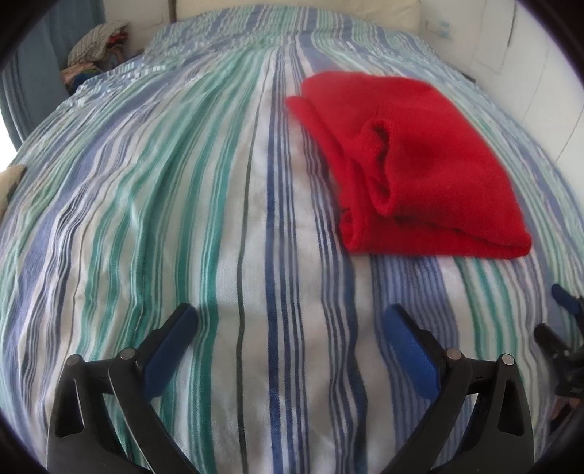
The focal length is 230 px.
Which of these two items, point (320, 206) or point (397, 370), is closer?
point (397, 370)

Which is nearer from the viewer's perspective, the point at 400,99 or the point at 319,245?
the point at 319,245

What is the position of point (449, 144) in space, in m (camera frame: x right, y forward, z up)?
(0.122, 0.128, 0.074)

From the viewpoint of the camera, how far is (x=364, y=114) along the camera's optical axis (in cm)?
14.4

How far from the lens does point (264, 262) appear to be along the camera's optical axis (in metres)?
0.11

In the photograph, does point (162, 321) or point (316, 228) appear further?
point (316, 228)

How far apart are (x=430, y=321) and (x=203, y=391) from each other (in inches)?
4.54

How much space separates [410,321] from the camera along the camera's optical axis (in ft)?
0.26

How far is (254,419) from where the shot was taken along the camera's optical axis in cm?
7.0

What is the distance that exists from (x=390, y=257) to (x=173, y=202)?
13.4 centimetres

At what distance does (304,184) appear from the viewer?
0.14 m

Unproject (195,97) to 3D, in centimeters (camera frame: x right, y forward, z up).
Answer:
(-11.4, 21.7, 17.4)

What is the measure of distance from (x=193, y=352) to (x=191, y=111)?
22.3 cm

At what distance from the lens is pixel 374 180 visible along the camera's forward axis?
4.57 inches

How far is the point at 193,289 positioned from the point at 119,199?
0.321ft

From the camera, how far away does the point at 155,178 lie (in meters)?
0.14

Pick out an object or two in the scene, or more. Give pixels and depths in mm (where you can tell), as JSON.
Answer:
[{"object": "folded red garment", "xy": [412, 160]}, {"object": "striped bed", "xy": [146, 204], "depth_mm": 125}]

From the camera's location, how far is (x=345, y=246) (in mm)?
116
